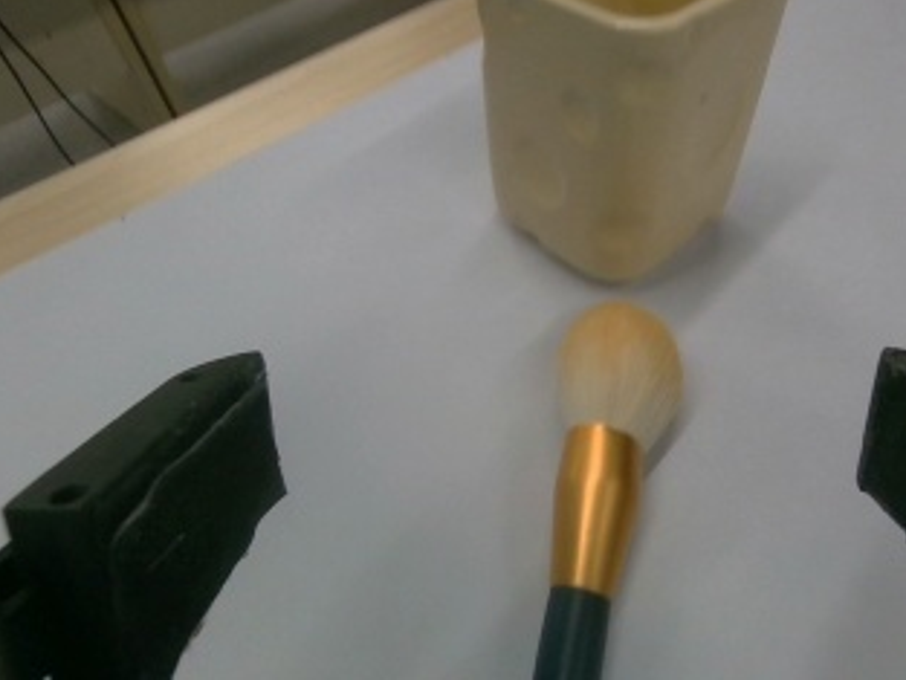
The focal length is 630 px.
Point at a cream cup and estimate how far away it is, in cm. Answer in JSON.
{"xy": [620, 117], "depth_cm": 18.8}
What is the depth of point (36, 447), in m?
0.220
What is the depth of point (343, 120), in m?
0.336
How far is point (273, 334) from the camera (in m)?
0.247
